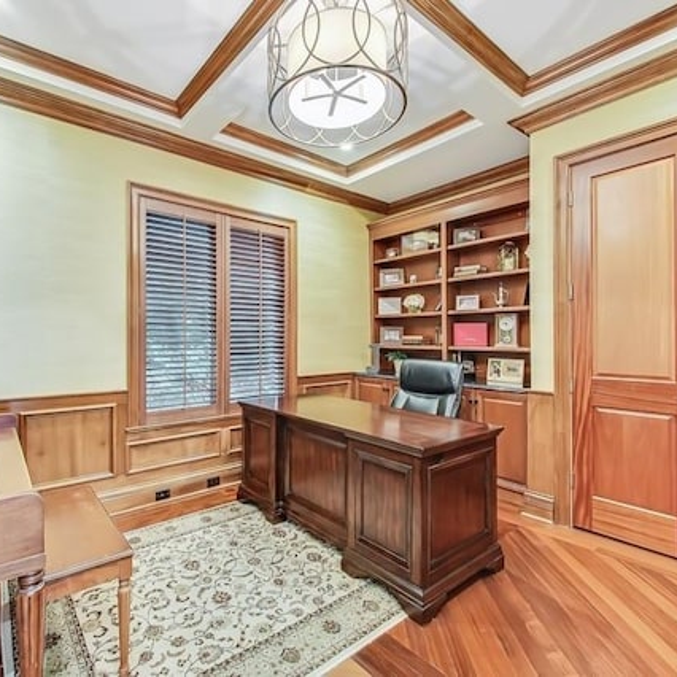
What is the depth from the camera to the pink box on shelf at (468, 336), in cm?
410.5
